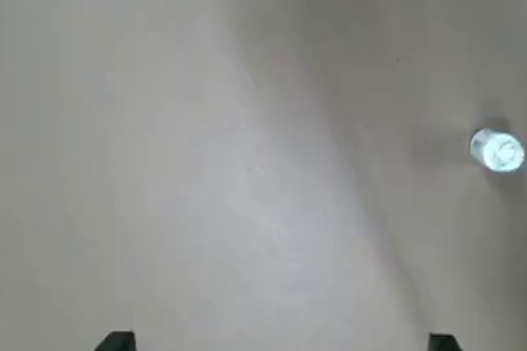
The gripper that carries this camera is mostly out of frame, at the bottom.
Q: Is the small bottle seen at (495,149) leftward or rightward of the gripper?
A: right
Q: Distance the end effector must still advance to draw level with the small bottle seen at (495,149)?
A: The small bottle seen at (495,149): 28.8 cm.
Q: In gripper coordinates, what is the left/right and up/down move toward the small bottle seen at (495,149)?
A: Shift 16.4 cm right and 4.3 cm up.
